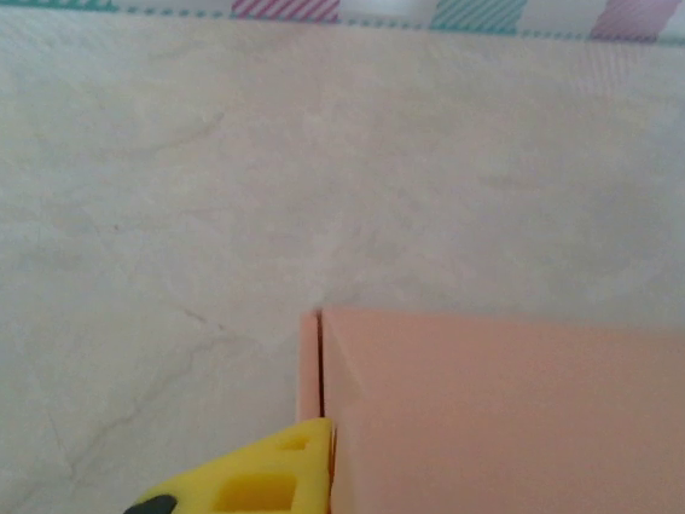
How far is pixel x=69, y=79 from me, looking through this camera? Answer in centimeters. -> 27.4
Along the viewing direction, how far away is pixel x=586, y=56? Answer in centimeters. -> 42.1
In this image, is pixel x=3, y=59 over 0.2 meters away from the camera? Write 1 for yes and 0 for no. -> 1
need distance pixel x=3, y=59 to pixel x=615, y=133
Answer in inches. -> 15.9
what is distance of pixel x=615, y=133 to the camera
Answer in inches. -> 13.5
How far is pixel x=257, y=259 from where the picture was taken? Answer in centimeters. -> 21.5
